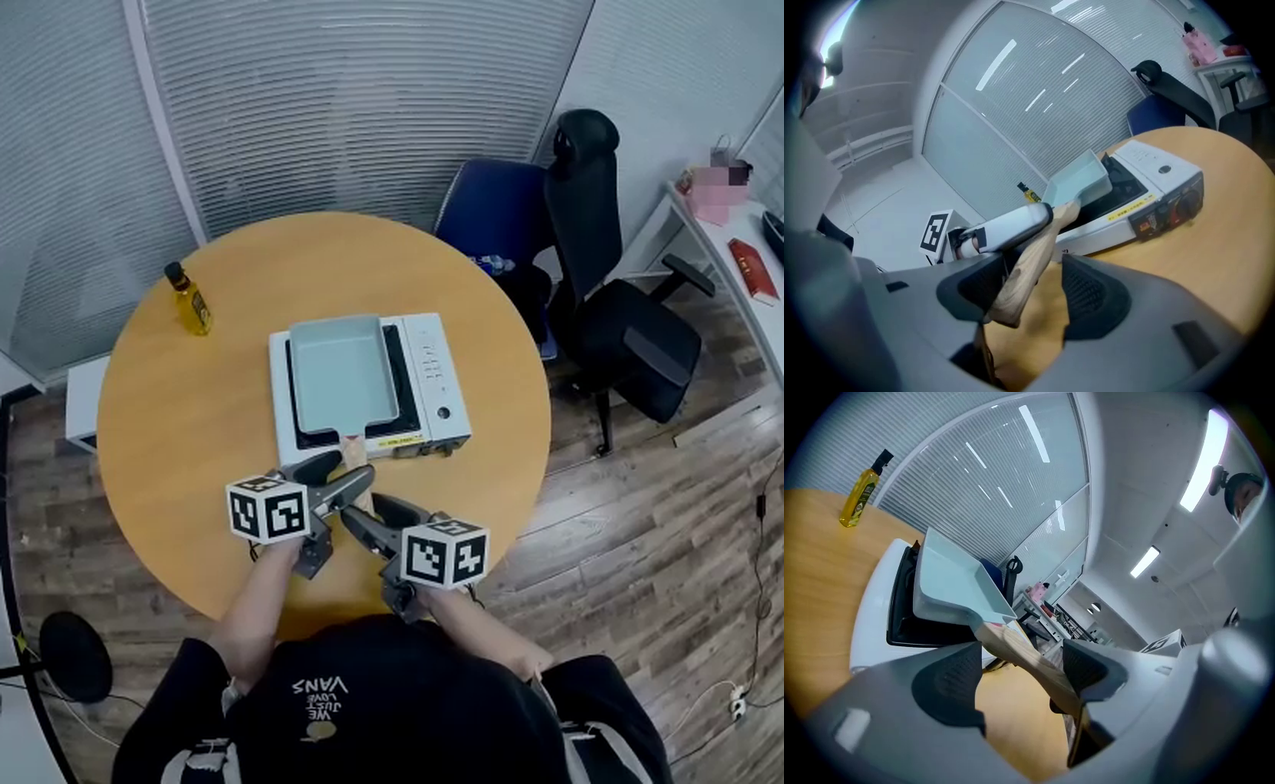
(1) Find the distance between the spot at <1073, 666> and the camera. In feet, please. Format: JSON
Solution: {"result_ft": 0.2}
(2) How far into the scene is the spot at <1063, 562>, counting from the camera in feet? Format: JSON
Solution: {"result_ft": 7.0}
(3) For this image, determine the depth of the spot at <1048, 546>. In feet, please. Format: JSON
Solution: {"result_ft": 5.0}
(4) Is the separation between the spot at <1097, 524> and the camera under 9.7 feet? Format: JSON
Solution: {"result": true}
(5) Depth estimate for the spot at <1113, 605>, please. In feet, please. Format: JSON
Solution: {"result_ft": 10.6}
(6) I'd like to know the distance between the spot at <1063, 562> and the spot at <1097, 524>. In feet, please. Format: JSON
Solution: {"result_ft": 3.6}
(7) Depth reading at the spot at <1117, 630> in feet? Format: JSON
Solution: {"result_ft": 12.0}
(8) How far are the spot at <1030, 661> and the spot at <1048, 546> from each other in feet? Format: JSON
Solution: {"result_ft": 5.2}
